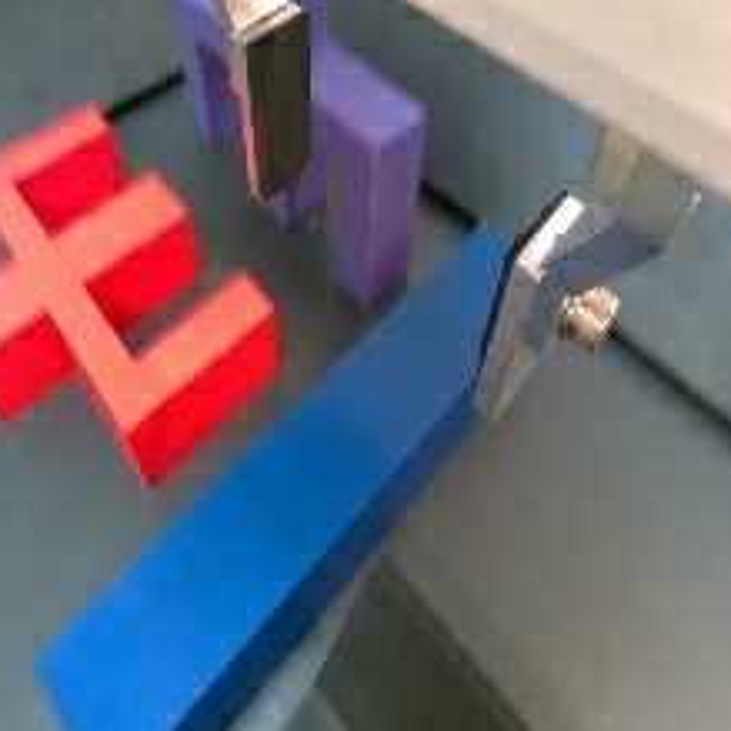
Q1. Next, the distance between pixel [151, 525] and pixel [629, 679]. In cm, please. No need to be exact.
A1. approx. 17 cm

Q2. If I drew a straight line from pixel [675, 685] to pixel [191, 629], how long would it be (cm)? No need to be exact.
A2. approx. 16 cm

Q3. Range to pixel [659, 241] (cm)? No need to be exact.
A3. approx. 9 cm

Q4. Distance of pixel [629, 679] from the lens (cm)? No need to be exact.
A4. approx. 18 cm

Q5. What is the depth value of pixel [675, 685] (cm)? No need to be exact.
A5. approx. 18 cm

Q6. How far away does pixel [362, 245] sit from the point where this was shot (cm)? No need to be exact.
A6. approx. 23 cm

